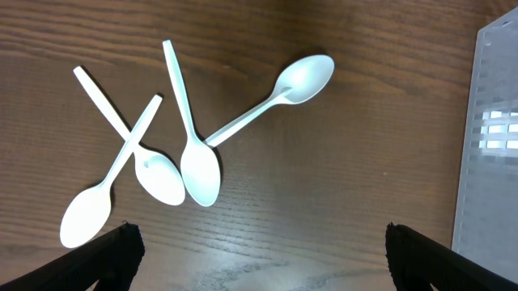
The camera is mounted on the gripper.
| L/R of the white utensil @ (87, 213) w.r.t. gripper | left |
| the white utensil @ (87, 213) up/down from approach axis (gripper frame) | 0.100 m down |
